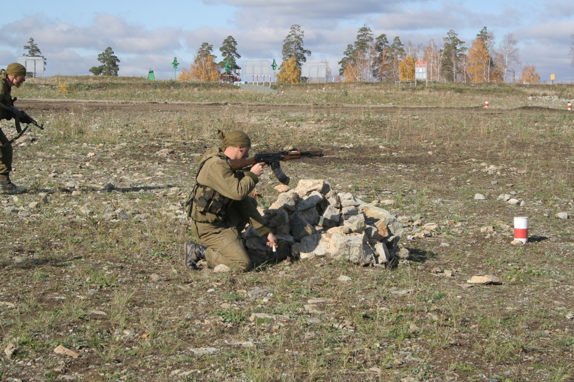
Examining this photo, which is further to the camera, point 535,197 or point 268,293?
point 535,197

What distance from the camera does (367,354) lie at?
386 centimetres

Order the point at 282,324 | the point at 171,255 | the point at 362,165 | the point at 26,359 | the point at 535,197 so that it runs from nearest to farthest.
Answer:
the point at 26,359 → the point at 282,324 → the point at 171,255 → the point at 535,197 → the point at 362,165

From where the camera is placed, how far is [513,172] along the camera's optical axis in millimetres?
12414

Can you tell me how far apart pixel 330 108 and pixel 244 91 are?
13.3 meters

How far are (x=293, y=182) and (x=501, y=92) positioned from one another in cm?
3189

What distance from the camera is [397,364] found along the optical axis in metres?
3.76

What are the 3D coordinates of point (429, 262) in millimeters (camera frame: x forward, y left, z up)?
(6309, -1520, -768)

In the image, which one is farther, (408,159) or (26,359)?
(408,159)

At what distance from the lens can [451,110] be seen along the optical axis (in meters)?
22.6

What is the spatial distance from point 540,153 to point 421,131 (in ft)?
11.6

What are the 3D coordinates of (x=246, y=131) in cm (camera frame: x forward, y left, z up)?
(1628, 111, 164)

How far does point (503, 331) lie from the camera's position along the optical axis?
4.36 m

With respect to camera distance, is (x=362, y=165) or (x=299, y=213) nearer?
(x=299, y=213)

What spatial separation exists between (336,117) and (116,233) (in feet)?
41.1

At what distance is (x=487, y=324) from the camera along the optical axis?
4434mm

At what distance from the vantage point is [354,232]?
6082 millimetres

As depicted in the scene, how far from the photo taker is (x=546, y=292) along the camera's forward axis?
541 centimetres

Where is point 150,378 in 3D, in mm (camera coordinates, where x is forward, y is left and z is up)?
(3535, 816, -1120)

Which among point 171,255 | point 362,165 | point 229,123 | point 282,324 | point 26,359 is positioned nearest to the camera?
point 26,359

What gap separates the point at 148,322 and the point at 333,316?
4.56ft

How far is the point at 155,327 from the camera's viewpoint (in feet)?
13.9

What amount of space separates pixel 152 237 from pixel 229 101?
20.0 metres
